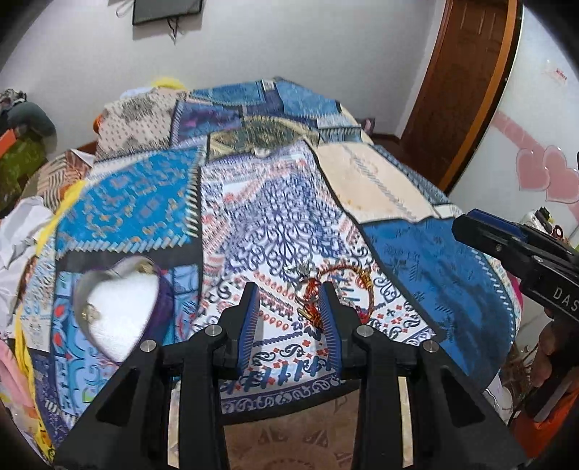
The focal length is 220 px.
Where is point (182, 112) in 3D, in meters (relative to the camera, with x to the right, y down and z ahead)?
(-0.295, -0.331, 0.492)

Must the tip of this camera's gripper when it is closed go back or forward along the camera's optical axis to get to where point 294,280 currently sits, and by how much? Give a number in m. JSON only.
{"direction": "forward", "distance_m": 0.040}

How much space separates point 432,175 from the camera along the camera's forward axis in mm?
1599

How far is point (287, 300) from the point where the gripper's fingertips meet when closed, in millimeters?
32

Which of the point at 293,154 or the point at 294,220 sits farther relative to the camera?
the point at 293,154

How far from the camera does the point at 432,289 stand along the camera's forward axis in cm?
15.4

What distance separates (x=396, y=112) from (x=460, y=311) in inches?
89.61

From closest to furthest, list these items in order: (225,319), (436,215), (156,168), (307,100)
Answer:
1. (225,319)
2. (436,215)
3. (156,168)
4. (307,100)

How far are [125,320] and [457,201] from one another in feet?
4.732

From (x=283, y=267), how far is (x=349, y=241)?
0.068 meters

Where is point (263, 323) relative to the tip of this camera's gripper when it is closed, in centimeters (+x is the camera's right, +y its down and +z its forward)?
(-1.8, 2.8, 1.4)

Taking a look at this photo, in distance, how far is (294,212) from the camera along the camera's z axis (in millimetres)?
210

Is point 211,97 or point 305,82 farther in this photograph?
point 305,82

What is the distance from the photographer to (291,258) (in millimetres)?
182

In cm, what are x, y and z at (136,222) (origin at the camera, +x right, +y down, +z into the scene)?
(-19.0, -1.3, 22.7)

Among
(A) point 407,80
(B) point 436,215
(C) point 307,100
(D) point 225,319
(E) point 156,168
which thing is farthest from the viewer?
(A) point 407,80

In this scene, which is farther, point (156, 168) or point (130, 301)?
point (156, 168)

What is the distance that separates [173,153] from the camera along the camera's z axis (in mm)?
366

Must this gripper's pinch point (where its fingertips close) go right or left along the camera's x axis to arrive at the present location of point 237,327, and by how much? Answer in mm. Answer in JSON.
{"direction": "left", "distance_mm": 21}

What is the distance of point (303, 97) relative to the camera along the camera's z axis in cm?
65.7

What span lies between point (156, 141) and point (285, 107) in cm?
40.1

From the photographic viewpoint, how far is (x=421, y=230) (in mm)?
242

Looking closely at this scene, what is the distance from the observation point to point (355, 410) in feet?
0.304

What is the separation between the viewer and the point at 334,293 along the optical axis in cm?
10.8

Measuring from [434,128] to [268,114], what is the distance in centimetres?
169.4

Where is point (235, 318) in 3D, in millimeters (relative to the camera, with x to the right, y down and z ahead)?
(-23, 36, 86)

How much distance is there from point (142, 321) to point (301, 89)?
0.810m
